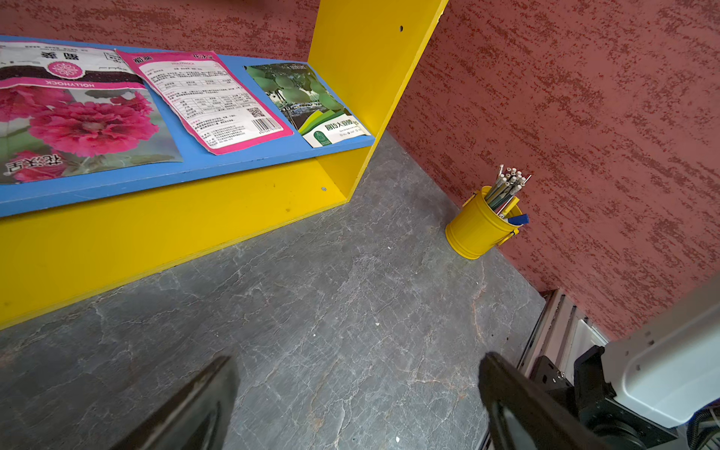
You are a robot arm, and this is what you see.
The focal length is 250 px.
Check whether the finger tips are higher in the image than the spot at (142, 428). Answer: yes
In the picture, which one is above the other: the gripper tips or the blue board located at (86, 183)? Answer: the blue board located at (86, 183)
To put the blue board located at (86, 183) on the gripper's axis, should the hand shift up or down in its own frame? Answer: up
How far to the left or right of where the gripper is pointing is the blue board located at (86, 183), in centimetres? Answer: 20.0 cm to the left
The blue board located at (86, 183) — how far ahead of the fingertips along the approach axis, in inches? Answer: roughly 4.6 in
